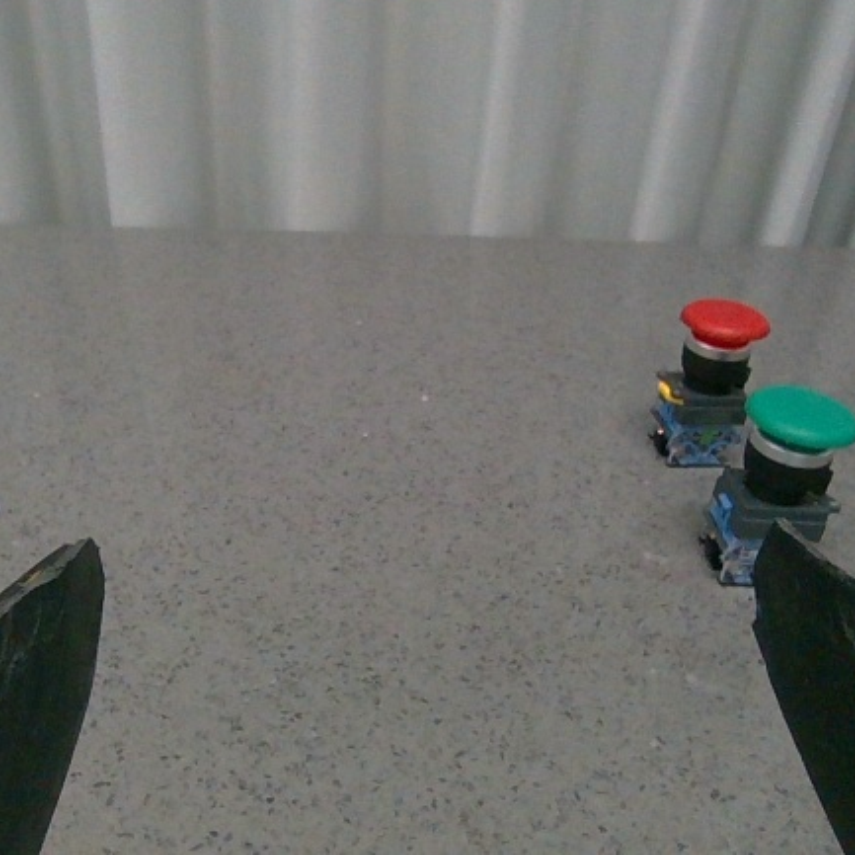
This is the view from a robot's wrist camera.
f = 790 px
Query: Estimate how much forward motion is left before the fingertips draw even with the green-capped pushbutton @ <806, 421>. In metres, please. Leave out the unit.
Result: 0.158
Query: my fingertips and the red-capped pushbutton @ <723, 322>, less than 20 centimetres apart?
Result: No
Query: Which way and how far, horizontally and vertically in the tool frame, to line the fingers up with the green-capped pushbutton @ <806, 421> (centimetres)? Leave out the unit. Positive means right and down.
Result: (15.6, 7.9)
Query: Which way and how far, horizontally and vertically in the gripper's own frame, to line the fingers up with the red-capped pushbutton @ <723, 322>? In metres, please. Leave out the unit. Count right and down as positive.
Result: (0.162, 0.079)
